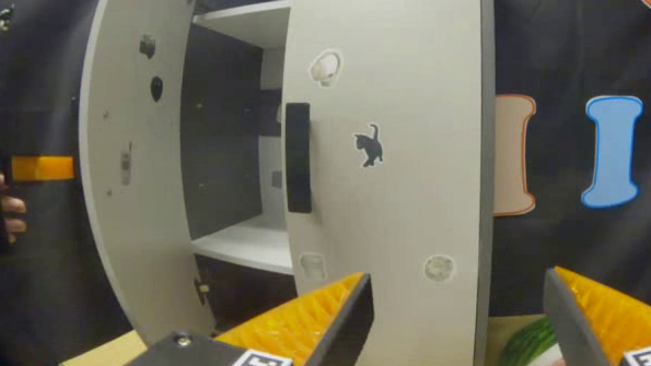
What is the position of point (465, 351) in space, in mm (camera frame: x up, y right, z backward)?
(-307, 186, -462)

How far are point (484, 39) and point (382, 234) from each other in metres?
0.316

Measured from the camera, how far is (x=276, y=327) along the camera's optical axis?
0.120 meters

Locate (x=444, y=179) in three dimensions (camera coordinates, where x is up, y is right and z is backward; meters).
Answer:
(0.003, 0.147, -0.416)

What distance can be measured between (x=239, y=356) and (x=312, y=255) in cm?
41.1

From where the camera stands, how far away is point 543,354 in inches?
20.64

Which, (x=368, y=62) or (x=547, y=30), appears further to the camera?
(x=547, y=30)

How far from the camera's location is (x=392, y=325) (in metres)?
0.485

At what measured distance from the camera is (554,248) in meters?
0.737

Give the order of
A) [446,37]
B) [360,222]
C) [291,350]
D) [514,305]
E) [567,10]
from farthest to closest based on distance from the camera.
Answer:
[514,305] → [567,10] → [360,222] → [446,37] → [291,350]

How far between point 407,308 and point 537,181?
0.490 meters

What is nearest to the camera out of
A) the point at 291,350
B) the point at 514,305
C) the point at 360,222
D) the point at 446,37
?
the point at 291,350

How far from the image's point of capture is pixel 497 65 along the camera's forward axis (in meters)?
0.663

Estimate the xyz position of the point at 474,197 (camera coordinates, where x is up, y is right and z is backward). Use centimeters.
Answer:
(-2.3, 18.3, -40.8)

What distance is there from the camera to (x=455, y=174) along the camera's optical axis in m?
0.410

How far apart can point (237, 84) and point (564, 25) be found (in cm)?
76.2

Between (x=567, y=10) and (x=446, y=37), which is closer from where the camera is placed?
(x=446, y=37)

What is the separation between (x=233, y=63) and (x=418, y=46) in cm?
44.6

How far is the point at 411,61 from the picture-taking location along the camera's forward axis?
40.2 centimetres

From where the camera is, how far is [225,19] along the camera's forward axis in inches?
21.10

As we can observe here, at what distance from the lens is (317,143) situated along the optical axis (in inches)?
18.24

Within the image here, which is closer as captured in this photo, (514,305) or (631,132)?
(631,132)

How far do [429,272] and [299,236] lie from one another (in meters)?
0.188
